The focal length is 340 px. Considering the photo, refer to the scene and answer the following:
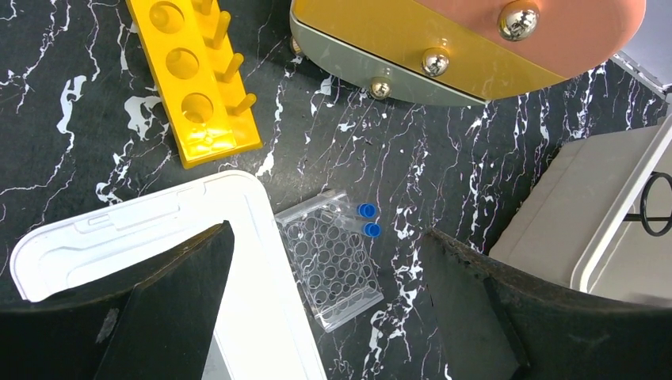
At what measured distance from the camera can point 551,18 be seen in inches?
8.11

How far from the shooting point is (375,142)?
408mm

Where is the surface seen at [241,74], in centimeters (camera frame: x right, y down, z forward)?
(-8.9, -11.9, 34.3)

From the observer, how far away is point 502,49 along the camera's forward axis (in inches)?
9.74

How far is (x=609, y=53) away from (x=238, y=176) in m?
0.309

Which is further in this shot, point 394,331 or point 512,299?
point 394,331

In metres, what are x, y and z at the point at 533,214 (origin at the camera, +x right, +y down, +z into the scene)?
(0.280, 0.030, 0.467)

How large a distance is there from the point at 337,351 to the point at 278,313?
0.322 ft

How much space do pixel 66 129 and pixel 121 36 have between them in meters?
0.094

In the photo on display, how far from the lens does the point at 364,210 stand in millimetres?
309

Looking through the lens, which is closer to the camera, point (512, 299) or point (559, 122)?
point (512, 299)

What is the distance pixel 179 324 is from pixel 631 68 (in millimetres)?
821

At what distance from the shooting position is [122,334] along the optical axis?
7.2cm

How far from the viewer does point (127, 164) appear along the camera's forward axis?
308 mm

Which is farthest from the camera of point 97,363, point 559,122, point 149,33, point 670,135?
point 559,122

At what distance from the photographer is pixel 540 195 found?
1.599ft

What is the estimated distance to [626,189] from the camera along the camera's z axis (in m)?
0.378
